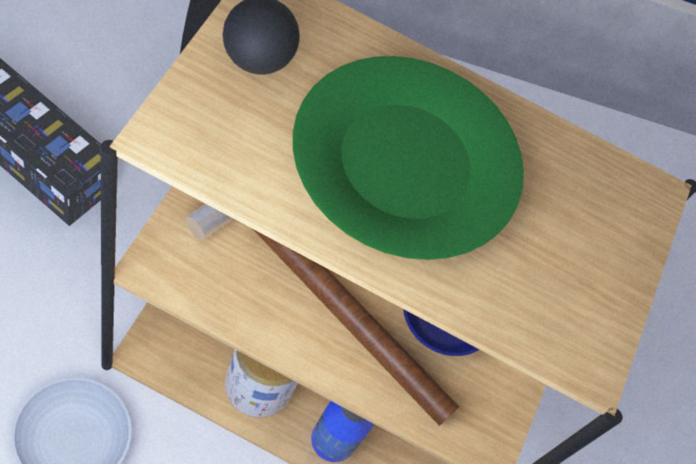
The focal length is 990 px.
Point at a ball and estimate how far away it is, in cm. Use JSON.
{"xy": [261, 35], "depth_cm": 70.6}
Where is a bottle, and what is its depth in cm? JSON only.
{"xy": [338, 433], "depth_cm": 99.0}
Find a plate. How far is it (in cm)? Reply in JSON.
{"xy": [407, 157], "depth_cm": 74.1}
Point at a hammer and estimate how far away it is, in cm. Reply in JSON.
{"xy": [347, 316], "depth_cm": 88.7}
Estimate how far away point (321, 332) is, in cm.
89.9
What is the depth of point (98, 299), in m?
1.103
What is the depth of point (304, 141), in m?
0.717
